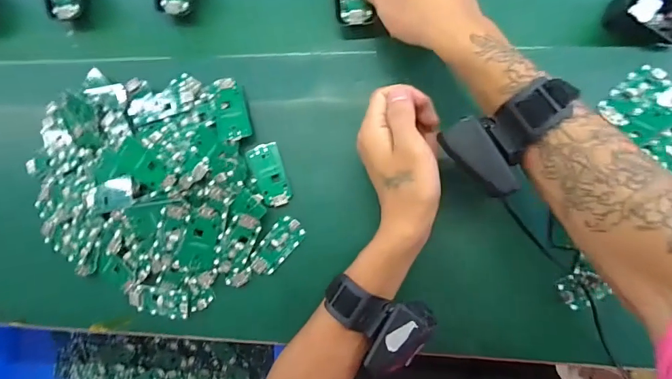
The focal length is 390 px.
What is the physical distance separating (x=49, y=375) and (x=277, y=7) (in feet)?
3.265

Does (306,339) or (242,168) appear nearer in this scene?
(306,339)

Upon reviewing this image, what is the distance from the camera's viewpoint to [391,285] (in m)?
0.328

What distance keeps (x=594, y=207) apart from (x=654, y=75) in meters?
0.192

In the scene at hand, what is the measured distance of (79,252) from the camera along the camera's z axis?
396 millimetres

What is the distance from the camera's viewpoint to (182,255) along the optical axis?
1.254 feet

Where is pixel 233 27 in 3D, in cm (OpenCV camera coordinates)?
(-24.9, -38.7, 95.3)

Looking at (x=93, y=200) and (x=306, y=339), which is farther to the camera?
(x=93, y=200)

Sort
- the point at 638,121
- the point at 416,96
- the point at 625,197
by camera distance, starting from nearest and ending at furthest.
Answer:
the point at 625,197 → the point at 416,96 → the point at 638,121

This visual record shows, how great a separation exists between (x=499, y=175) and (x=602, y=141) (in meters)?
0.067

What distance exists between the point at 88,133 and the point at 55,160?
0.167 feet

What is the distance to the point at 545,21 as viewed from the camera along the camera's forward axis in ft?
2.858

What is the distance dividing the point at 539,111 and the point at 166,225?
334 millimetres

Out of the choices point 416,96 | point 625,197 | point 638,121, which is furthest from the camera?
point 638,121

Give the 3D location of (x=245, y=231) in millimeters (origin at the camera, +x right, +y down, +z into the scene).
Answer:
(-89, 42, 378)

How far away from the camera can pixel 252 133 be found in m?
0.393

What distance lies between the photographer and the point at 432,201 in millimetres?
316

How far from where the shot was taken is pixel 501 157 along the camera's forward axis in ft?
0.997

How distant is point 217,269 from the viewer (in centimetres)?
38.7

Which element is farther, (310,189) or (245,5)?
(245,5)

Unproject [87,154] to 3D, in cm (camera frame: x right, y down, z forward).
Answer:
(-26.2, -3.6, 40.3)

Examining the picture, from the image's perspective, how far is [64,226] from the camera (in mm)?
401

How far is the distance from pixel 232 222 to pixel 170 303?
0.110 metres
